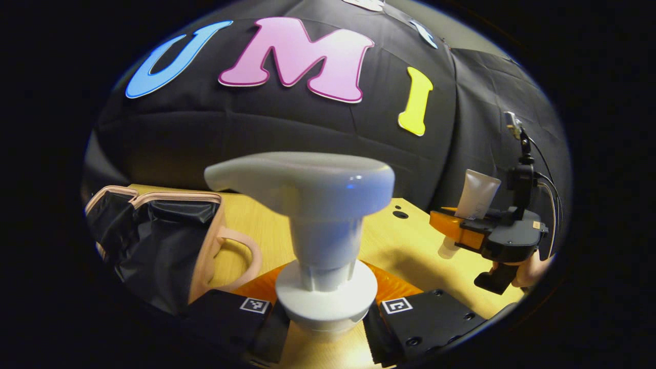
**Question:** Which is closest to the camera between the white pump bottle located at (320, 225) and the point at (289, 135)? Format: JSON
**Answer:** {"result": "white pump bottle located at (320, 225)"}

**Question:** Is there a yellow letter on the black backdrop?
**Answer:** Yes, there is.

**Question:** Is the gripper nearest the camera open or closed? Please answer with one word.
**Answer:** Open

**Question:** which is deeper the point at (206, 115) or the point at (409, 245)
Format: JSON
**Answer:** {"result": "point at (409, 245)"}

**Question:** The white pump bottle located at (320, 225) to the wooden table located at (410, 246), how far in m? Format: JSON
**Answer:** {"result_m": 0.421}

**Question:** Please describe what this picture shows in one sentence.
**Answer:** A wide-angle view shows a white pump dispenser between the fingers of a gripper over a wooden table, with a pink-trimmed bag on the left, a second gripper holding a tube on the right, and colorful letters on a black cloth behind.

